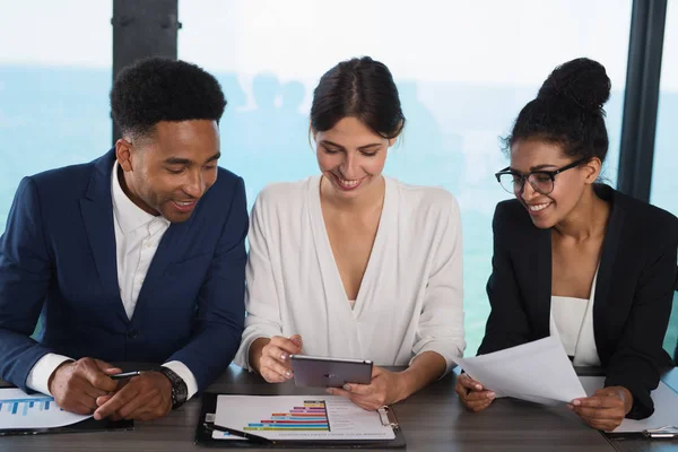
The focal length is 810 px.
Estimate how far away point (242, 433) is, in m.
1.950
